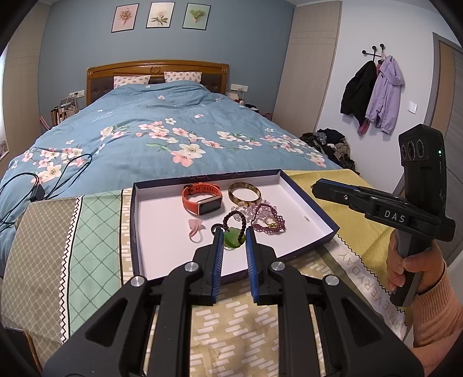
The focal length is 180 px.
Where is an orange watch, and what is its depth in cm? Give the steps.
Location: (201, 207)
Edges: (182, 201), (222, 195)
Size in the image = sqrt((222 - 182)^2 + (201 - 195)^2) = 40 px
True size: about 6.2 cm
Depth = focal length * true size / size in the image = 180 * 6.2 / 40 = 27.9 cm
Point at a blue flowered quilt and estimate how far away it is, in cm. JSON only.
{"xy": [140, 132], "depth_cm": 58.6}
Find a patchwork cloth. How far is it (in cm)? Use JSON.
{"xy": [87, 250], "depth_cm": 16.9}
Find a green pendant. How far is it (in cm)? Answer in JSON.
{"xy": [230, 236], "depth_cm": 12.3}
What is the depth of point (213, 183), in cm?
32.5
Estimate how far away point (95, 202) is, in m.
0.238
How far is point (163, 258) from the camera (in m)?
0.198
